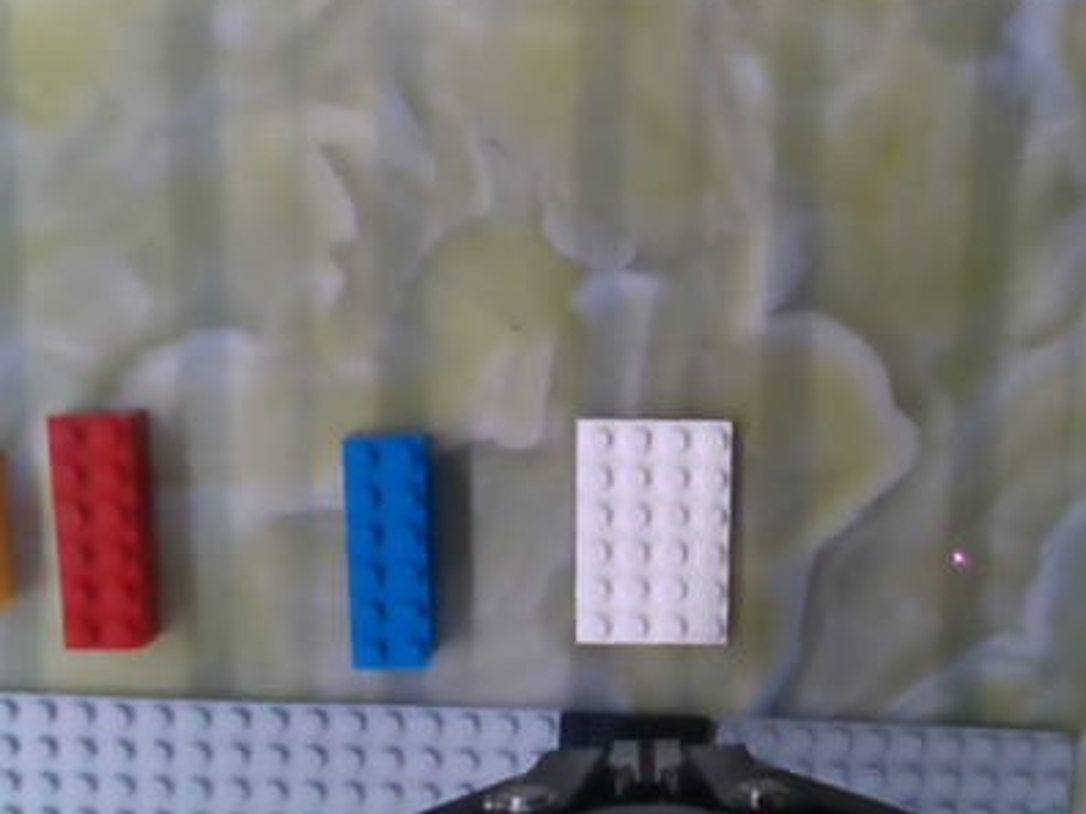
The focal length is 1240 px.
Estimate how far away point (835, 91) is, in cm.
25.0
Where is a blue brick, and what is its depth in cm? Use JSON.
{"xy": [379, 459], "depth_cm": 24.8}
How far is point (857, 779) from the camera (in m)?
0.271
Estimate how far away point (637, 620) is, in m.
0.262
